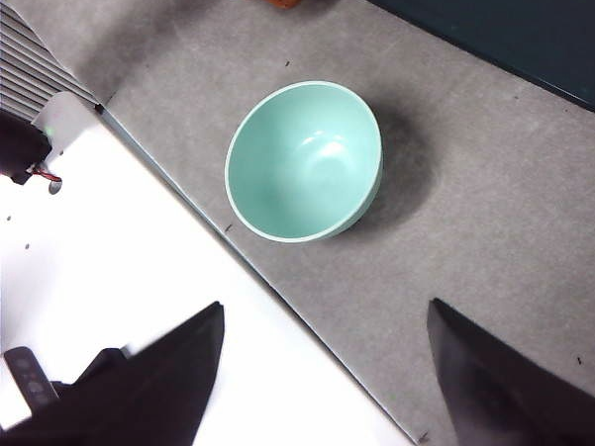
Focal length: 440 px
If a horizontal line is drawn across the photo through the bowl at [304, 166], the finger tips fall below it.
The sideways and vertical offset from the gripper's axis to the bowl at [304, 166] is 1.7 cm left and 2.9 cm down.
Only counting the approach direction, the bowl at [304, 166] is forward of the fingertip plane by 24.9 cm.
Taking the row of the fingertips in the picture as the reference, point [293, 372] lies below it.
